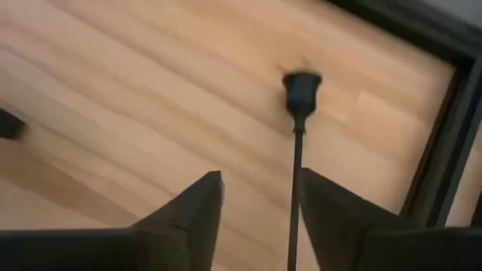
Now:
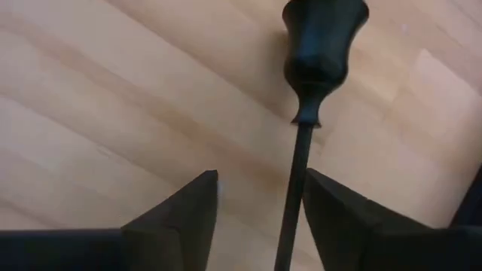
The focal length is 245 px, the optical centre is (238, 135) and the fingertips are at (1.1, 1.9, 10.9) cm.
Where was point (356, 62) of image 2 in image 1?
[320, 100]
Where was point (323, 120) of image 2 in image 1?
[307, 130]
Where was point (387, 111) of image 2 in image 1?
[344, 125]
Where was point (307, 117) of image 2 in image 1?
[299, 127]
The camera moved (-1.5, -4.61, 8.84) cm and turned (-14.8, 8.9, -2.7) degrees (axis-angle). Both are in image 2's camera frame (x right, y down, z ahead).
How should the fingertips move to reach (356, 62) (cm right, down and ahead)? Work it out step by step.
In image 1: (320, 100)
Lens distortion: small
Without the rotation = (320, 100) rotated by (14.8, -8.9, 2.7) degrees = (287, 37)
Shift in x = 287 - 356 = -69 px
Pixels from centre = 287 - 238 = 49 px
Depth = (focal length × move right - pixels from centre × move ahead) / shift = (245 × (-1.5) - 49 × 8.84) / (-69) = (-367.5 - 433.16) / (-69) = -800.66 / (-69) = 11.6 cm
Right of the camera = (x - centre x) × depth / focal length = (356 - 238) × 11.6 / 245 = 5.6 cm
Down from the camera = (y - centre y) × depth / focal length = (62 - 135) × 11.6 / 245 = -3.5 cm
Offset = (right, down, depth) - fingertips = (5.6, -3.5, 11.6) - (1.1, 1.9, 10.9) = (4.5, -5.4, 0.7) cm
If I closed now, would that point be between the fingertips? no
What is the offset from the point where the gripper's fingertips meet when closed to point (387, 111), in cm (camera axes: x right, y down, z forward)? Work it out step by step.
In image 1: (344, 125)
Lens distortion: small
Without the rotation = (344, 125) rotated by (14.8, -8.9, 2.7) degrees = (306, 66)
Shift in x = 306 - 387 = -81 px
Pixels from centre = 306 - 238 = 68 px
Depth = (focal length × move right - pixels from centre × move ahead) / shift = (245 × (-1.5) - 68 × 8.84) / (-81) = (-367.5 - 601.12) / (-81) = -968.62 / (-81) = 12.0 cm
Right of the camera = (x - centre x) × depth / focal length = (387 - 238) × 12.0 / 245 = 7.3 cm
Down from the camera = (y - centre y) × depth / focal length = (111 - 135) × 12.0 / 245 = -1.2 cm
Offset = (right, down, depth) - fingertips = (7.3, -1.2, 12.0) - (1.1, 1.9, 10.9) = (6.2, -3.1, 1.1) cm
If I closed now, would that point be between the fingertips? no
